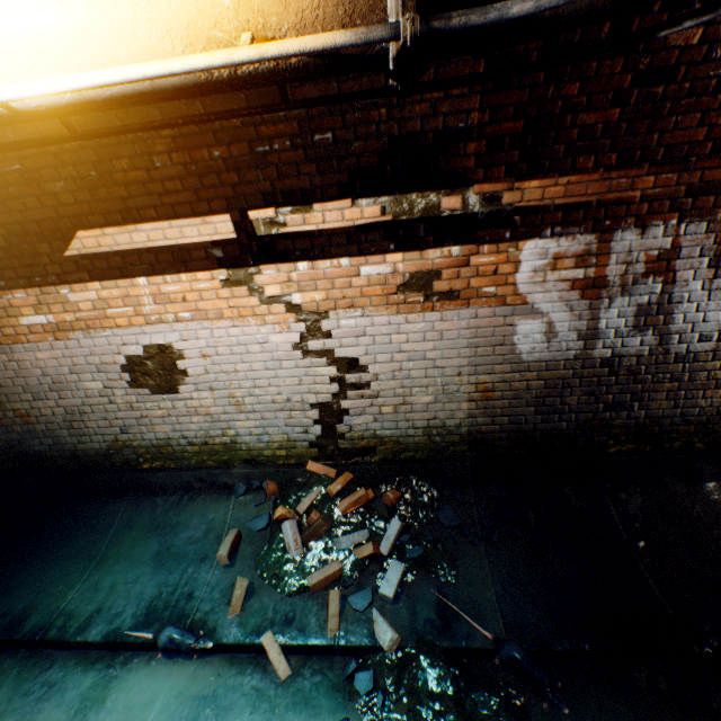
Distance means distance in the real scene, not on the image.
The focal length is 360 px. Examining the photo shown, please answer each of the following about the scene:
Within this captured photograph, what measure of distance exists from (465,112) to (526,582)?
3637mm

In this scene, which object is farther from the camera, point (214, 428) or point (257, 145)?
point (214, 428)

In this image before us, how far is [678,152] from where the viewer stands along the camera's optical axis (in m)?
2.59

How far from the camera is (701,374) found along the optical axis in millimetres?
3270

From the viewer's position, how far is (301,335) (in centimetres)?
342

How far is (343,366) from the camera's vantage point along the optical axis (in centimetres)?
351

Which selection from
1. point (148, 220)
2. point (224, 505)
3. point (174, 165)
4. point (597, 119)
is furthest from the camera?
point (224, 505)

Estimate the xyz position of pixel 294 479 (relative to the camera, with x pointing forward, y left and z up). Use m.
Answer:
(3.88, 0.71, -1.28)

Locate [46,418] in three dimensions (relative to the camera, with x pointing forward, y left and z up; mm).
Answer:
(4004, 3485, -644)

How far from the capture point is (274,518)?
3.54 meters

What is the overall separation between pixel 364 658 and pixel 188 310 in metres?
3.24

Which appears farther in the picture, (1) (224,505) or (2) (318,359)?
(1) (224,505)

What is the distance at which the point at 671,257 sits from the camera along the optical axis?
9.60 ft

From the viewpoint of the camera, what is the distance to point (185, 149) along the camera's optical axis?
2682mm

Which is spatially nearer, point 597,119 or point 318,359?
point 597,119

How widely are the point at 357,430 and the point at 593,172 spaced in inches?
117

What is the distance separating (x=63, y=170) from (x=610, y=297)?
180 inches

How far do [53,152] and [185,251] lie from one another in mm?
1083

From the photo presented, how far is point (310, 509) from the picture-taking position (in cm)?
363

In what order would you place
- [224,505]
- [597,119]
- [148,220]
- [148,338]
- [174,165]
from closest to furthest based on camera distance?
[597,119]
[174,165]
[148,220]
[148,338]
[224,505]

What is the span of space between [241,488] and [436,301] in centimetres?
282

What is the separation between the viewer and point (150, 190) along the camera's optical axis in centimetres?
290

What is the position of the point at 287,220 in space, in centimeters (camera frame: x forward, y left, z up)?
(296, 60, 115)
